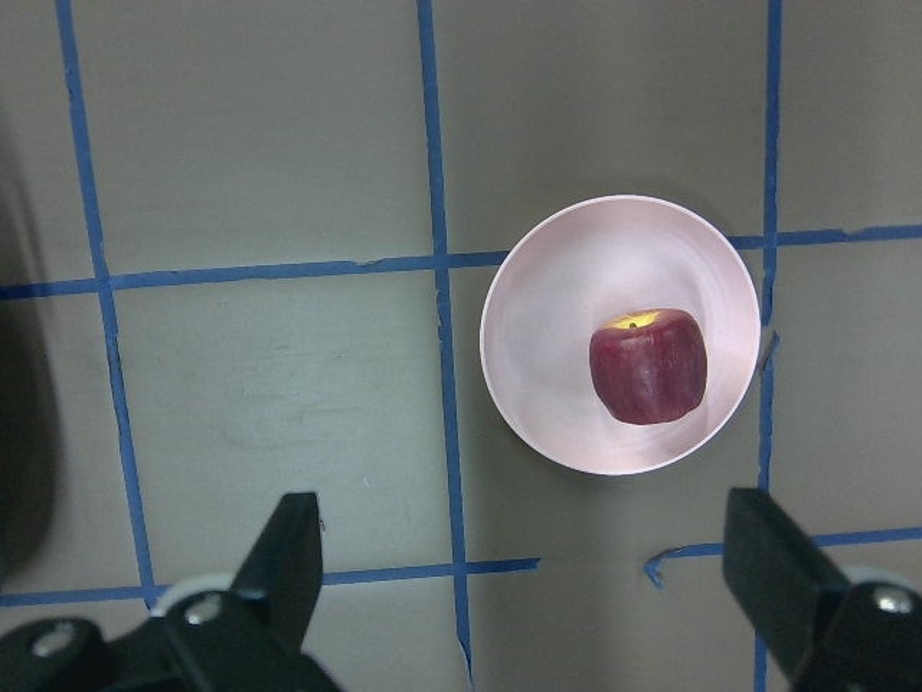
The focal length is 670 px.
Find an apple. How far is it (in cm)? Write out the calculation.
Location: (649, 356)
Edges: (593, 378), (706, 356)
Size in pixels = √((706 - 593)² + (378 - 356)²) = 115 px
Actual size ≈ 7.3 cm
Depth = focal length · actual size / size in pixels = 670 · 7.3 / 115 = 42.5 cm
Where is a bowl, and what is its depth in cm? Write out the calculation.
Location: (607, 258)
Edges: (480, 335), (759, 335)
Size in pixels = 759 - 480 = 279 px
Actual size ≈ 19.5 cm
Depth = focal length · actual size / size in pixels = 670 · 19.5 / 279 = 46.8 cm
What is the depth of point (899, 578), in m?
0.539
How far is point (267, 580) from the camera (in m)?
0.110
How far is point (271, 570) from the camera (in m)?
0.112
